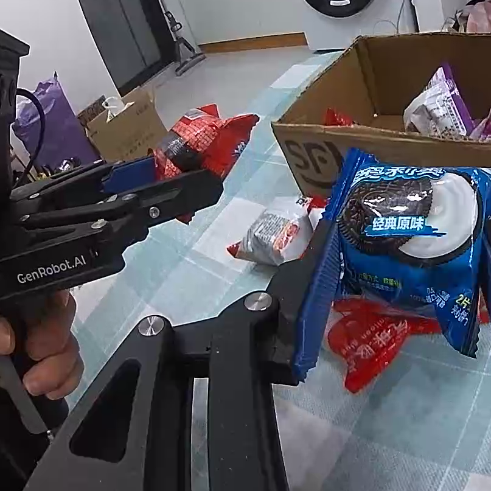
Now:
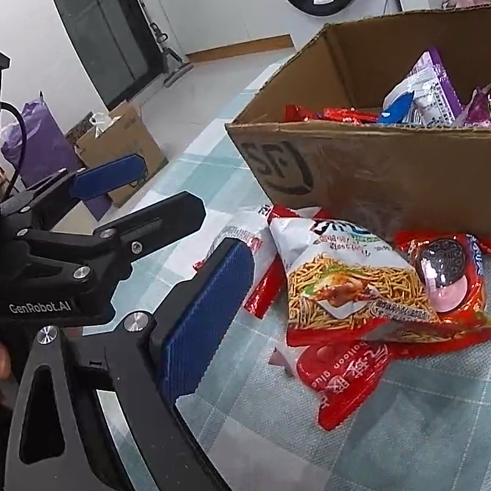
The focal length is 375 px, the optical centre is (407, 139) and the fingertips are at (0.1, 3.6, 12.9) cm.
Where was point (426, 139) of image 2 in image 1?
[451, 147]
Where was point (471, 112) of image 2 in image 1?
[486, 126]
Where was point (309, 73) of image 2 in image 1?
[342, 81]
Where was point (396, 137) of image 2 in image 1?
[426, 144]
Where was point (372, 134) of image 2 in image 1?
[406, 141]
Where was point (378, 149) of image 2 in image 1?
[410, 154]
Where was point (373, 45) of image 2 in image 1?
[398, 60]
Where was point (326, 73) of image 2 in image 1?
[356, 82]
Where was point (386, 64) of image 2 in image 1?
[408, 77]
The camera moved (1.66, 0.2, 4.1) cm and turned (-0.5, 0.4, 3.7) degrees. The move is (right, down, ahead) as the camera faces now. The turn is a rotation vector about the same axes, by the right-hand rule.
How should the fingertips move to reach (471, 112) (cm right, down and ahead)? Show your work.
Same point in image 1: (486, 126)
Lens distortion: too large to triangulate
Estimated depth ≈ 22.5 cm
Right of the camera = (x - centre x) × depth / focal length = (471 - 407) × 22.5 / 375 = 3.8 cm
Down from the camera = (y - centre y) × depth / focal length = (112 - 139) × 22.5 / 375 = -1.6 cm
Offset = (right, down, depth) - fingertips = (3.8, -1.6, 22.5) - (0.1, 3.6, 12.9) = (3.7, -5.2, 9.6) cm
Would the fingertips close on that exact spot? no
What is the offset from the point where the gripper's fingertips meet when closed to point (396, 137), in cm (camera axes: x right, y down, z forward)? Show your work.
Same point in image 1: (426, 144)
Lens distortion: small
With the camera's turn undone = (426, 144) rotated by (0.5, -0.4, -3.7) degrees = (424, 140)
Parallax in x = 424 - 396 = 28 px
Pixels from centre = 424 - 407 = 17 px
Depth = (focal length × move right - pixels from centre × move ahead) / parallax = (375 × 1.66 - 17 × 4.1) / 28 = (622.5 - 69.7) / 28 = 552.8 / 28 = 19.7 cm
Right of the camera = (x - centre x) × depth / focal length = (396 - 407) × 19.7 / 375 = -0.6 cm
Down from the camera = (y - centre y) × depth / focal length = (137 - 139) × 19.7 / 375 = -0.1 cm
Offset = (right, down, depth) - fingertips = (-0.6, -0.1, 19.7) - (0.1, 3.6, 12.9) = (-0.7, -3.7, 6.8) cm
Would the fingertips close on that exact spot? no
